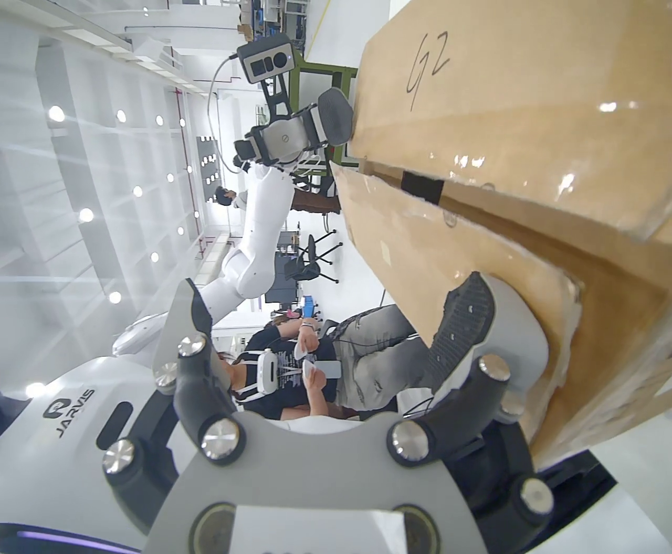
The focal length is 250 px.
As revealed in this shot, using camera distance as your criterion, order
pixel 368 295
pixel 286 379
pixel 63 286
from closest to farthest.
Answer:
pixel 286 379
pixel 368 295
pixel 63 286

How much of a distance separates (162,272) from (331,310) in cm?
406.1

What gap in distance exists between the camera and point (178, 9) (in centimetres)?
418.9

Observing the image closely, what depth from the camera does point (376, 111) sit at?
23.6 centimetres

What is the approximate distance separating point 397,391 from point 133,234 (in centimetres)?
572.4

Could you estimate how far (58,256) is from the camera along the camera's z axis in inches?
139.17

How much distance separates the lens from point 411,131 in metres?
0.176

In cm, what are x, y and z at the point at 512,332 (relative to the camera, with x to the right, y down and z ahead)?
(5.4, 2.0, 7.2)

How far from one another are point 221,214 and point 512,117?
7212 mm

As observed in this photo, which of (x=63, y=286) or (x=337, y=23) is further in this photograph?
(x=63, y=286)

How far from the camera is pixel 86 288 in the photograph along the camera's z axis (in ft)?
13.061

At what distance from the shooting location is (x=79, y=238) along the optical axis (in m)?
3.908

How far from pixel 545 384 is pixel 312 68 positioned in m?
1.826

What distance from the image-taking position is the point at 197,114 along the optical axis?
603.3cm

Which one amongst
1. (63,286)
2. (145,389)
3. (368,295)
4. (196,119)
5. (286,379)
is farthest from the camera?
(196,119)

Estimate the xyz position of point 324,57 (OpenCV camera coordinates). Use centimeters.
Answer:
(-7.1, -313.1, 358.3)

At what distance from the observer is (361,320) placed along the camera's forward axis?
1.077 m

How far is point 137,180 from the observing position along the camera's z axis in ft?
15.870

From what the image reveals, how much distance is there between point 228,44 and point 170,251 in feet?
14.837

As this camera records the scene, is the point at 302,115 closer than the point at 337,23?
Yes

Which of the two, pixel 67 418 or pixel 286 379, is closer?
pixel 67 418

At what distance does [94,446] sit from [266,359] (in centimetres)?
74.6

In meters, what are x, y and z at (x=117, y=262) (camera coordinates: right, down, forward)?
(-3.919, -0.095, 4.478)
